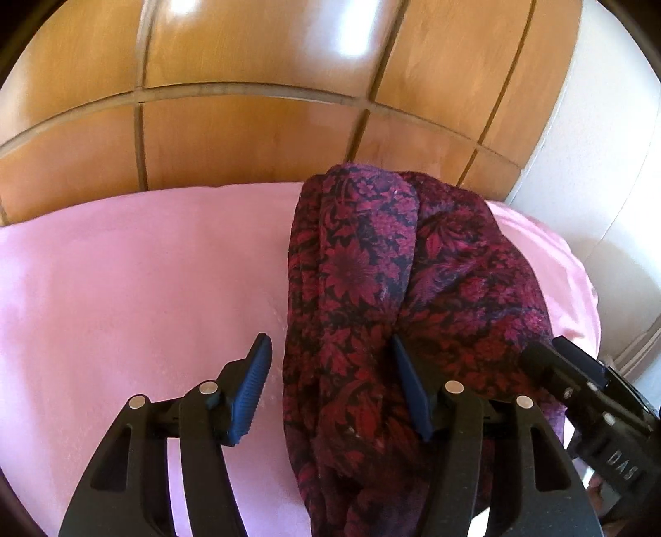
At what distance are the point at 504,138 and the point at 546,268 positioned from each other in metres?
0.426

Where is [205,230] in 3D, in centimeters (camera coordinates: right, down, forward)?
(-14.6, -5.3, 26.8)

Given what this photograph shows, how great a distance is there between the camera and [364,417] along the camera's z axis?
0.089 meters

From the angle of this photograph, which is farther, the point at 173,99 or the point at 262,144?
the point at 262,144

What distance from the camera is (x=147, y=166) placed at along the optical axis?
32.7 cm

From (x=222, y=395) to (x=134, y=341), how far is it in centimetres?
14.8

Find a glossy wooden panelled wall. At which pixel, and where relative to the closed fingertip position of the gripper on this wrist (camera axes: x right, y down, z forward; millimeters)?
(248, 124), offset (-138, -293, 229)

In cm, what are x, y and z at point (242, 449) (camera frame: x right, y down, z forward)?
(-5.5, 10.9, 12.6)

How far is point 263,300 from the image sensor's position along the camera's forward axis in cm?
21.8

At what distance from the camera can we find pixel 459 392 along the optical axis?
0.072m

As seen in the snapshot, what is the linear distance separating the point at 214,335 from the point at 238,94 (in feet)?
1.202

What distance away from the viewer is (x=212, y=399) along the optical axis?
0.070 meters

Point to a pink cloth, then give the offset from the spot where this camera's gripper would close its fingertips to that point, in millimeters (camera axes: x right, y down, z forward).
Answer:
(124,289), offset (-198, -22, 55)

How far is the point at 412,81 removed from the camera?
378mm

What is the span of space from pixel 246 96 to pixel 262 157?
124 millimetres

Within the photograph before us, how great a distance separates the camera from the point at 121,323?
16.2cm

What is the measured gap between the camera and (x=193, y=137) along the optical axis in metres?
0.335

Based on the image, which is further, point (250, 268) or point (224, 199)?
point (224, 199)

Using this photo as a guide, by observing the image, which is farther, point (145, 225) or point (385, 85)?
point (385, 85)
